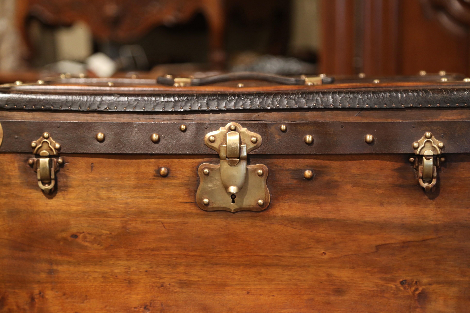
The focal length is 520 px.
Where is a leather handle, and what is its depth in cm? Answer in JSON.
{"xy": [241, 77], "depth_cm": 77.9}
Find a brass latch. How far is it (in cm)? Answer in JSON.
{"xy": [232, 172], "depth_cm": 68.2}
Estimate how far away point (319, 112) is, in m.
0.682
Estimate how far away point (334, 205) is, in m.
0.690
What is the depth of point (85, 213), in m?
0.705
